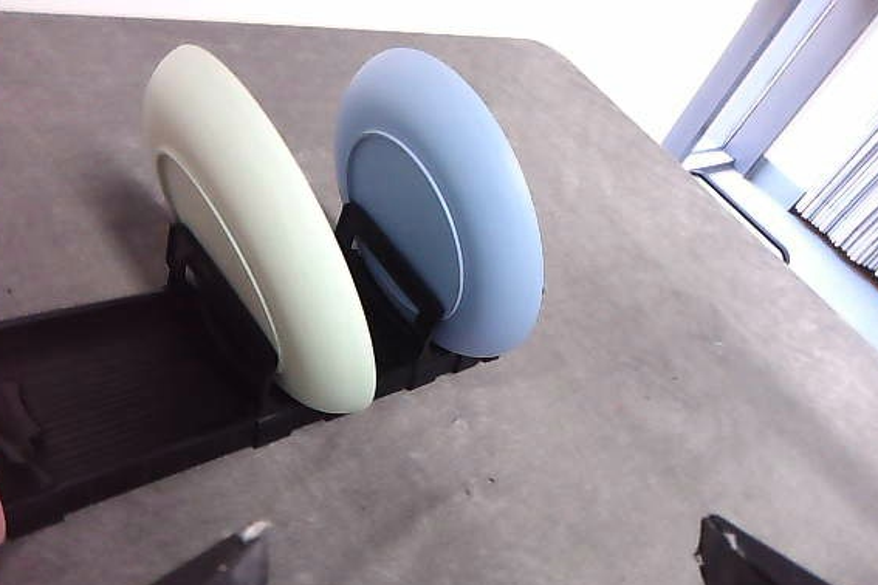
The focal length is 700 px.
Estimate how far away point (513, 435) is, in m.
0.51
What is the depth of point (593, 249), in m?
0.73
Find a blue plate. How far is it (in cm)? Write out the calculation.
Pixel: (428, 161)
Edge pixels: (361, 69), (530, 332)
Span in pixels = √((530 - 361)² + (332 - 69)²) = 313 px
True span ≈ 18.2 cm
Depth = focal length × true span / span in pixels = 700 × 18.2 / 313 = 40.7 cm
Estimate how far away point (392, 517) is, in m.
0.42
